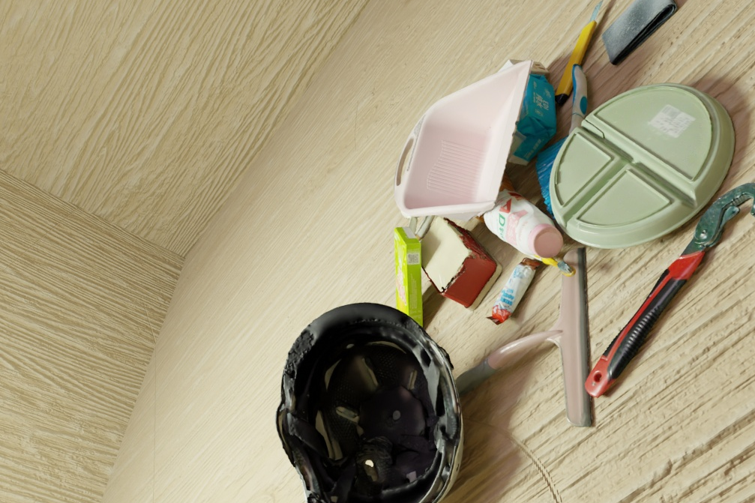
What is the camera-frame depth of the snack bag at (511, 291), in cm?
92.8
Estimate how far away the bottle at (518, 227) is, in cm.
92.0
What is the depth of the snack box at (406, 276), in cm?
111.1
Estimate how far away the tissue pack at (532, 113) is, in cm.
108.9
